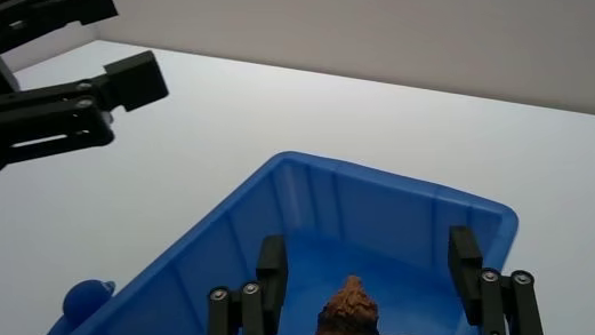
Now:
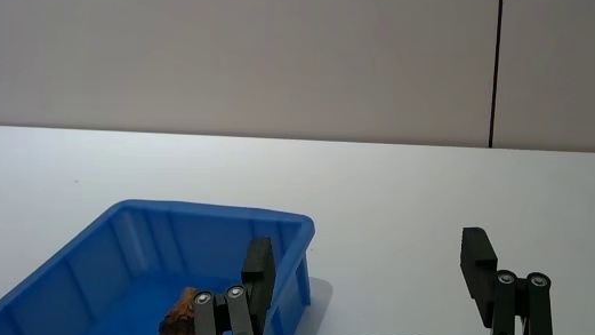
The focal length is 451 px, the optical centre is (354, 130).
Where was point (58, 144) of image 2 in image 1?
[214, 72]
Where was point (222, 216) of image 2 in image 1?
[397, 189]
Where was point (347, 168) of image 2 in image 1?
[527, 137]
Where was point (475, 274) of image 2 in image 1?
on the gripper
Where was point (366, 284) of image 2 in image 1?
[562, 296]
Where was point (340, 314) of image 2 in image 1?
hidden
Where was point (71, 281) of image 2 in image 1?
[230, 236]
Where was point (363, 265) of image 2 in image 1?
[557, 270]
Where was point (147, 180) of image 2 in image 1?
[299, 122]
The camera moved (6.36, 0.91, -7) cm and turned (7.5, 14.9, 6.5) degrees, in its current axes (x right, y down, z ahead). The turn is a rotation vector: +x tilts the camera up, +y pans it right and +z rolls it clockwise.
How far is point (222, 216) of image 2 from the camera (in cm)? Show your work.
In image 1: (397, 189)
Lens distortion: small
Corrected for the turn = (397, 189) rotated by (-7.5, -14.9, -6.5) degrees = (289, 253)
Disparity in x = 289 - 222 = 67 px
Pixels from centre = 289 - 354 = -65 px
Depth = (focal length * move right - pixels from centre * move ahead) / disparity = (451 * 6.36 - (-65) * (-7)) / 67 = (2868.36 - 455) / 67 = 2413.36 / 67 = 36.0 cm
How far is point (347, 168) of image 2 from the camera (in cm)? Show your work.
In image 1: (527, 137)
Lens distortion: small
Corrected for the turn = (527, 137) rotated by (-7.5, -14.9, -6.5) degrees = (406, 182)
Disparity in x = 406 - 347 = 59 px
Pixels from centre = 406 - 354 = 52 px
Depth = (focal length * move right - pixels from centre * move ahead) / disparity = (451 * 6.36 - 52 * (-7)) / 59 = (2868.36 - (-364)) / 59 = 3232.36 / 59 = 54.8 cm
